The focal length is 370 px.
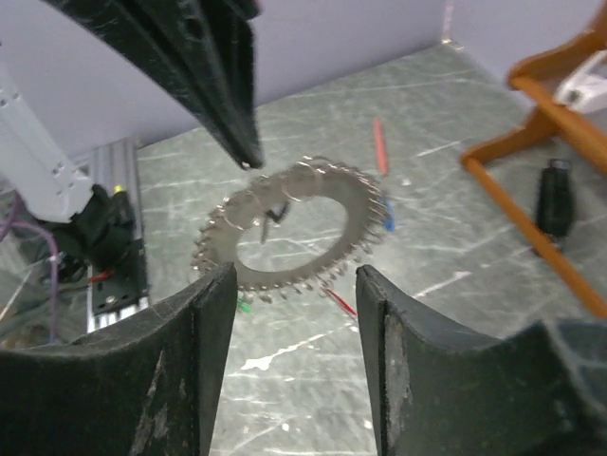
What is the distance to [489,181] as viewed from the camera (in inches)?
21.83

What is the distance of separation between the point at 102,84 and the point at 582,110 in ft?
2.453

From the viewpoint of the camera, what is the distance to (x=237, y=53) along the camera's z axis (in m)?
0.198

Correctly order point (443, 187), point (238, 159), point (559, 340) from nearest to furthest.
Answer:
point (559, 340) → point (238, 159) → point (443, 187)

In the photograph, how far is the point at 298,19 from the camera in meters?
0.708

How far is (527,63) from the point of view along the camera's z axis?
1.556 feet

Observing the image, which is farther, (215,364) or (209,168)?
(209,168)

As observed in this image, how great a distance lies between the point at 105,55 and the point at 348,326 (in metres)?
0.611

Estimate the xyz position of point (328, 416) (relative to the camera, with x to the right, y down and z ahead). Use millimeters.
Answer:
(21, 220, 428)

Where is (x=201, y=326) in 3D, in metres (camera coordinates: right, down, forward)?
(-0.029, 0.027, 0.100)

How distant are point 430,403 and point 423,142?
640mm

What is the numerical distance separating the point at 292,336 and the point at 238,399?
9.9cm

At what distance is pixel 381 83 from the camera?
2.529ft

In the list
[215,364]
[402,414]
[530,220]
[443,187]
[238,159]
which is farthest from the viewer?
[443,187]

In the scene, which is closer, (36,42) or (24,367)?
(24,367)

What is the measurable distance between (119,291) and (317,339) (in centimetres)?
30.7

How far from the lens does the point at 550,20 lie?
1.906ft

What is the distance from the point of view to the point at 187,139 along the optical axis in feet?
2.462

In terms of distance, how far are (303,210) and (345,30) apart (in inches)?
16.21

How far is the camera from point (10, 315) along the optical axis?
104.3 centimetres

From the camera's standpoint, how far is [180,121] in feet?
2.578

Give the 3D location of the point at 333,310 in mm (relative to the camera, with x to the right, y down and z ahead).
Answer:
(31, 114, 502)
